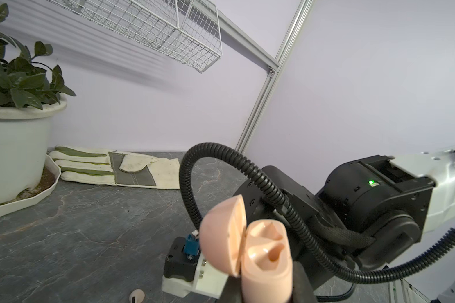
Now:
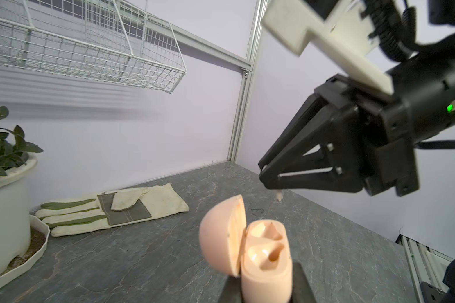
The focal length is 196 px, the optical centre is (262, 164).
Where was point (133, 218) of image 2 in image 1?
[138, 182]
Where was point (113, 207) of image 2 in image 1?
[122, 167]
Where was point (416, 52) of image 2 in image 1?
moved
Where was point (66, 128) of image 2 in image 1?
[95, 81]
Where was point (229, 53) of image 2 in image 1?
[261, 50]
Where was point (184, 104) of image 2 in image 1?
[207, 87]
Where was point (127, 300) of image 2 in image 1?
[122, 257]
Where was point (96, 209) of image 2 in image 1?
[106, 165]
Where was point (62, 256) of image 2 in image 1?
[68, 200]
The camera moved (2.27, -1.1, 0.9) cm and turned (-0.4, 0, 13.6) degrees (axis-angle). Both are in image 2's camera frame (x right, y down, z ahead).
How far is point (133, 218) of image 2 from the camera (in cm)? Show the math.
Same point in image 1: (138, 182)
Lens distortion: small
Corrected for the turn = (138, 182) rotated by (0.4, 0, -13.6) degrees = (146, 209)
Disparity in x = 146 - 133 = 13 px
Pixels from centre = 146 - 262 = -116 px
Depth = (focal length × move right - pixels from centre × move ahead) / disparity = (196 × 2.27 - (-116) × 0.9) / 13 = (444.92 - (-104.4)) / 13 = 549.32 / 13 = 42.3 cm
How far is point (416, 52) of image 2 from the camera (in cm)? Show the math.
Same point in image 1: it moved, so can't triangulate
Depth by eye ≈ 13.6 cm
